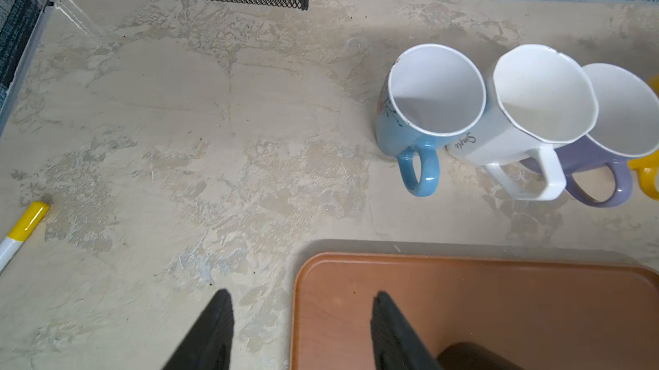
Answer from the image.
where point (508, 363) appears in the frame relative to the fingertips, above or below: below
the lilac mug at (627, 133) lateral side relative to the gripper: right
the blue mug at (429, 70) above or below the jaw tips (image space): above
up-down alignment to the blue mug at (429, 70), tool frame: 3cm up
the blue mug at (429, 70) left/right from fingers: 12cm right
